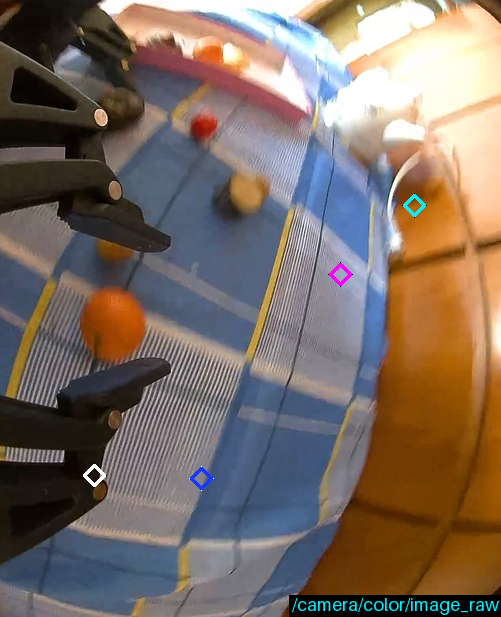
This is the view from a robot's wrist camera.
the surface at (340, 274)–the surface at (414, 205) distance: 0.284 meters
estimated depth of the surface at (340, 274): 0.287 meters
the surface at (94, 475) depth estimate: 0.060 meters
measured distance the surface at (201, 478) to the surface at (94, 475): 0.126 meters
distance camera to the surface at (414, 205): 0.392 meters
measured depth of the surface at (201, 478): 0.162 meters
